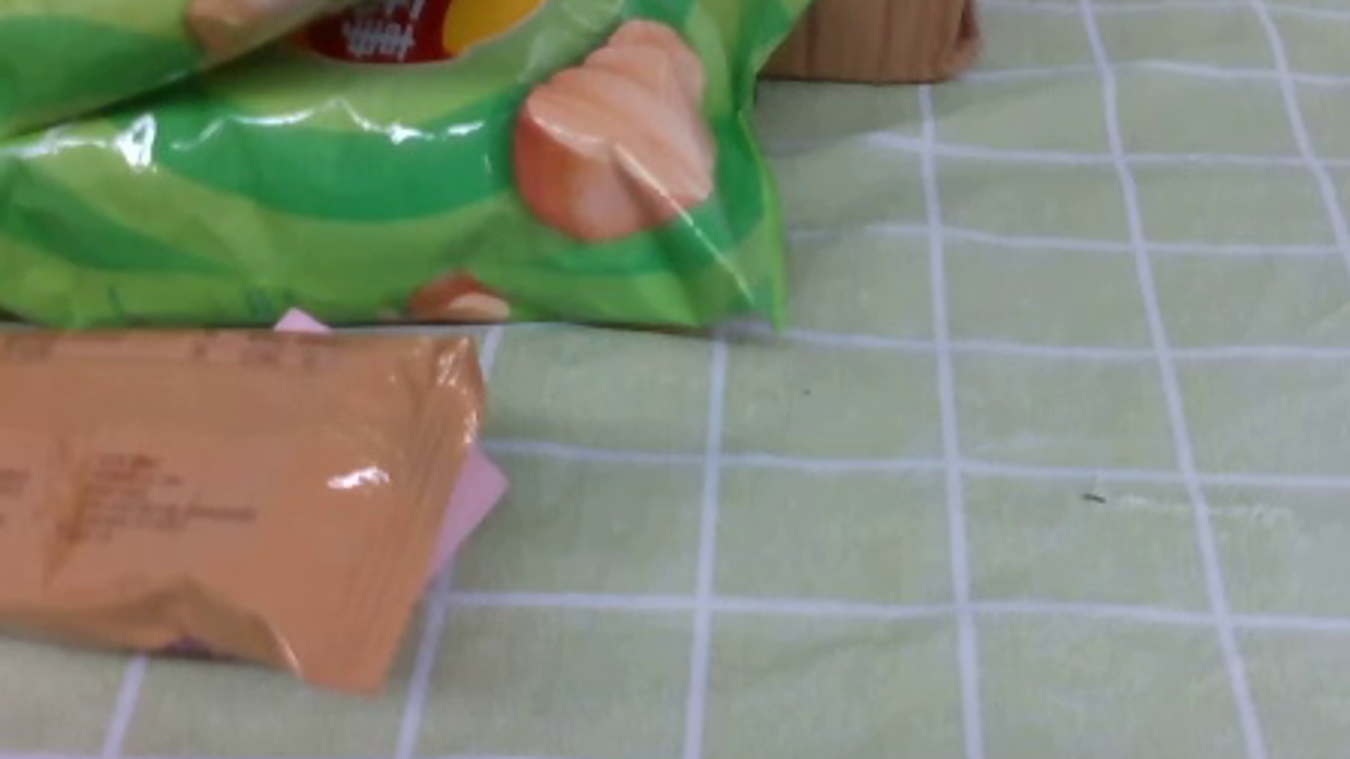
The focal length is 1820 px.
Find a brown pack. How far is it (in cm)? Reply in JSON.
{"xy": [146, 492], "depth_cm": 28.9}
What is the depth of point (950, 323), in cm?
40.2
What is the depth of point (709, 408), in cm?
37.6
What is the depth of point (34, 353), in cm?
31.7
